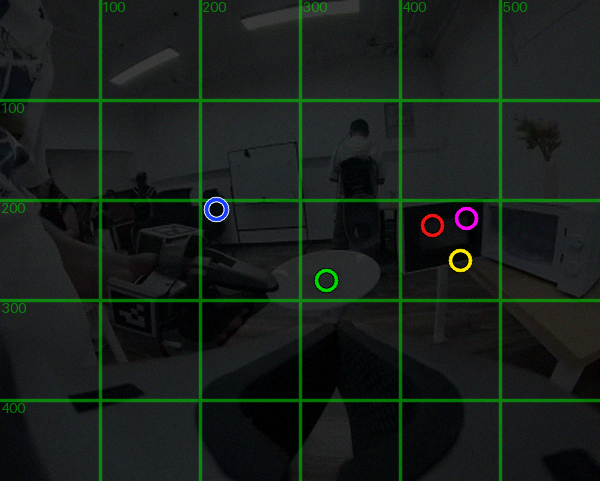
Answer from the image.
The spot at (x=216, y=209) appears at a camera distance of 3849mm.
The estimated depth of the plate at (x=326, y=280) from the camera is 269mm.
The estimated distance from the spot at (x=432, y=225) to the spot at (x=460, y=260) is 193mm.
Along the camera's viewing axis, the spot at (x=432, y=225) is 680mm out.
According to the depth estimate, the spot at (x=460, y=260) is 698mm from the camera.
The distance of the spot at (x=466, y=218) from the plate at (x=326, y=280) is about 712mm.
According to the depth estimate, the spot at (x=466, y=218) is 669mm from the camera.
